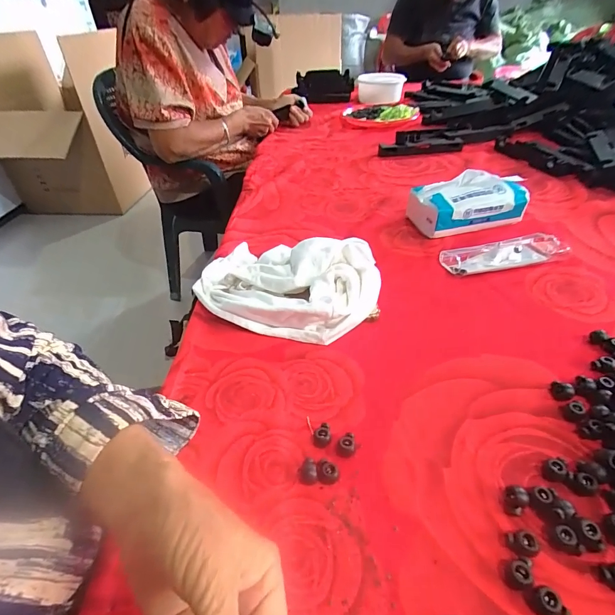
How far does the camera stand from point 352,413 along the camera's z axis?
1.087 feet

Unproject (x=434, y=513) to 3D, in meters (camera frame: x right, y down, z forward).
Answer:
(0.093, 0.150, 0.263)

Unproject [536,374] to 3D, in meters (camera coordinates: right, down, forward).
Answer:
(0.221, 0.065, 0.349)

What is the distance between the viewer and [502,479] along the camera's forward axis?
0.28 meters

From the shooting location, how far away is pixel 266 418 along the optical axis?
32.9cm

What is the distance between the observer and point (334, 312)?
0.38m

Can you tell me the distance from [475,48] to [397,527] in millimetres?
1763

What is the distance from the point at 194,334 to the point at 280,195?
38.5 centimetres

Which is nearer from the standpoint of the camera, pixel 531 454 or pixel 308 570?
pixel 308 570

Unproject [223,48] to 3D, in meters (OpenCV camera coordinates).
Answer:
(-0.214, -0.662, 0.925)

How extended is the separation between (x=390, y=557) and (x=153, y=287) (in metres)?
1.70

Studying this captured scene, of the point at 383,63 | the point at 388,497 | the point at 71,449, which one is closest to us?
the point at 71,449

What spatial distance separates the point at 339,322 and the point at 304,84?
1.23 m

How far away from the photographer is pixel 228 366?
376 millimetres

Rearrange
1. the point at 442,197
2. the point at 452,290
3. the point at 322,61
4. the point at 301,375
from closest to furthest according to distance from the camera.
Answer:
the point at 301,375 → the point at 452,290 → the point at 442,197 → the point at 322,61

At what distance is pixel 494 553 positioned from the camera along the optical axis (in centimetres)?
24.3

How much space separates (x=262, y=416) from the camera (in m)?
0.33

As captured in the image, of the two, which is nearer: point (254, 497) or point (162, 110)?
point (254, 497)

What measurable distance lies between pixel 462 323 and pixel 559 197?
411 mm

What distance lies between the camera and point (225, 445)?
310 mm

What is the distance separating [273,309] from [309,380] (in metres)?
0.09

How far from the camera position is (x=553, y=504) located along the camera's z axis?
0.25m

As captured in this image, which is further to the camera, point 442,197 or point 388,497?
point 442,197
